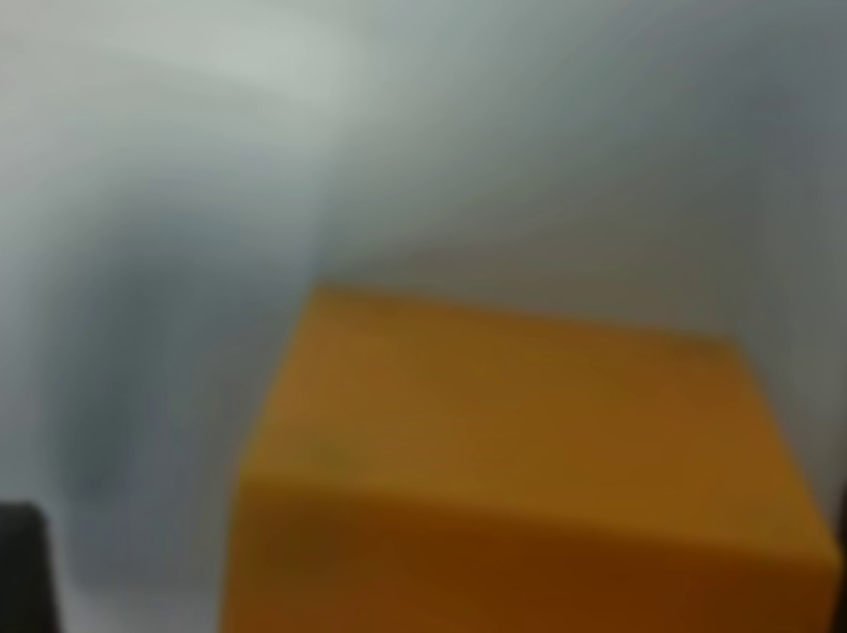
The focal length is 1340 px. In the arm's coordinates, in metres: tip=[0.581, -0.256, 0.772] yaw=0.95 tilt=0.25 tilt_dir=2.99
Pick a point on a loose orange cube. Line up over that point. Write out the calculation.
Loose orange cube: at (524, 535)
Where the gripper would land: (412, 552)
Offset right in the picture: about 0.009 m
Offset up in the picture: about 0.013 m
Picture right, in the arm's axes = (cos(yaw), sin(yaw)) = (cos(0.95), sin(0.95)) = (0.582, 0.813)
Picture up, in the arm's axes = (-sin(yaw), cos(yaw)) = (-0.813, 0.582)
Move = offset right * picture right + offset up * picture up = 0.009 * (0.582, 0.813) + 0.013 * (-0.813, 0.582) = (-0.005, 0.015) m
Target = tip + move = (0.581, -0.256) + (-0.005, 0.015) = (0.576, -0.241) m
Length of the move = sqrt((-0.005)^2 + 0.015^2) = 0.016 m
Lined up already (within 0.02 m)? 0.016 < 0.02, so yes
